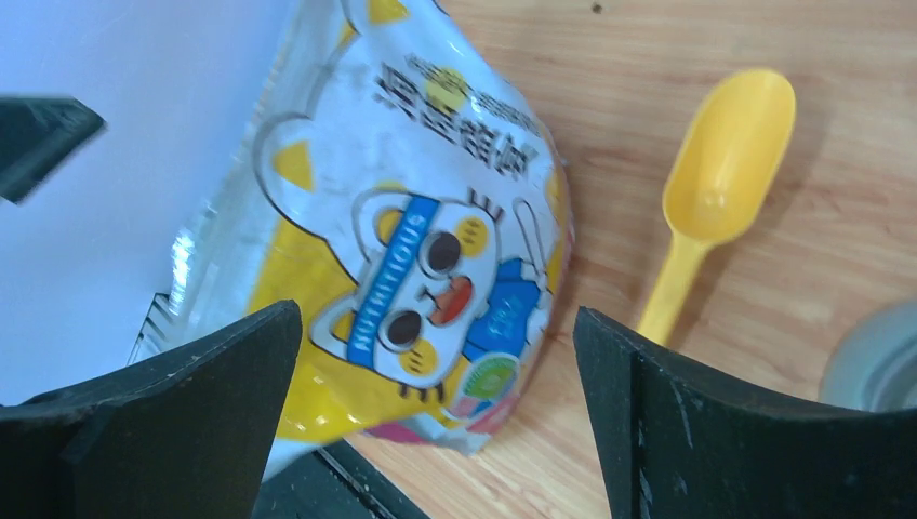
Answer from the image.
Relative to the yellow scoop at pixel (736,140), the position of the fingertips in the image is lower.
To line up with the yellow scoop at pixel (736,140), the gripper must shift right.
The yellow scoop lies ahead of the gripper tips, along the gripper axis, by 18.2 cm.
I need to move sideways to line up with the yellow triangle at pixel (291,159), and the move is 6.7 cm to the left.
